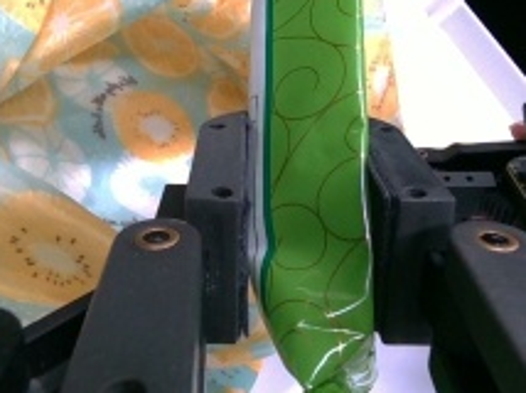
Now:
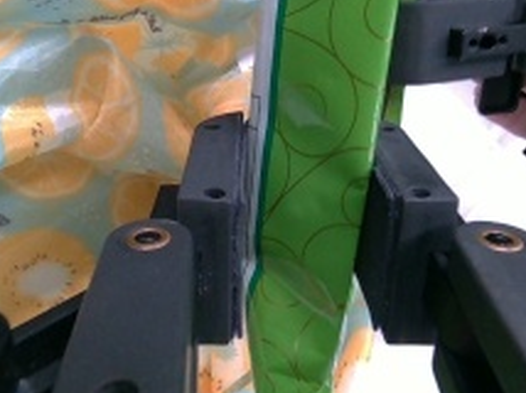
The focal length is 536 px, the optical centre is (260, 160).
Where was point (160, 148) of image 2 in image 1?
hidden
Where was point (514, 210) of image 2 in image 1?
out of view
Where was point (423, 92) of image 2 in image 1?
[470, 88]
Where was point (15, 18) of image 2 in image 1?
out of view
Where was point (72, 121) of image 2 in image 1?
out of view
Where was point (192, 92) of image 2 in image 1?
hidden
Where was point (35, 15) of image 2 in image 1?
out of view
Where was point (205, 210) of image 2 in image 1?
on the gripper
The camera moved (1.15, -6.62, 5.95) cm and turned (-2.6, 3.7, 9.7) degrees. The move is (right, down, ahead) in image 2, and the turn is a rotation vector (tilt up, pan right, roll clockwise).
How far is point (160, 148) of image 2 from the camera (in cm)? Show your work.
Match in image 1: hidden, so can't triangulate
Estimated depth ≈ 20.5 cm
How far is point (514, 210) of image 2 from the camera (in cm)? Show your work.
Match in image 1: out of view, so can't triangulate
Estimated depth ≈ 42.7 cm
